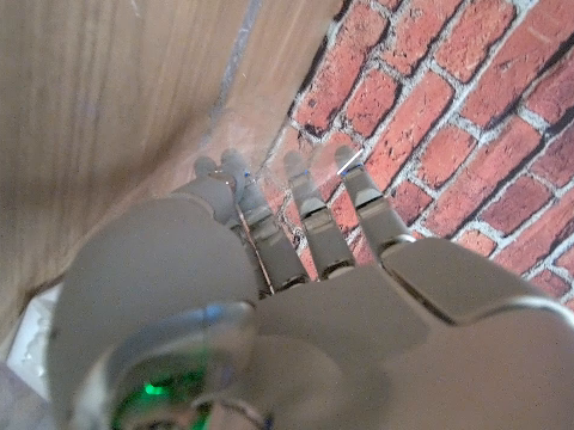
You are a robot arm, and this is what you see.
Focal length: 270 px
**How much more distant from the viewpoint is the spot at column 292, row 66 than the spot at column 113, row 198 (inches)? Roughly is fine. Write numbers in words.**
eight inches

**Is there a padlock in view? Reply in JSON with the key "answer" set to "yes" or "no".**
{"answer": "no"}

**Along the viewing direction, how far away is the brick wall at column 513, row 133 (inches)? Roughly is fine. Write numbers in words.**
sixteen inches

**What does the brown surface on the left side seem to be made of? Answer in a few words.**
Wood or wood-look material

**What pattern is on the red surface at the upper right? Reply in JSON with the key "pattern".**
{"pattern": "brick"}

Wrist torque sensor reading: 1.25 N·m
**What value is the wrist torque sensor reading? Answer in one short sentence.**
The wrist torque sensor reads 1.25 N·m.

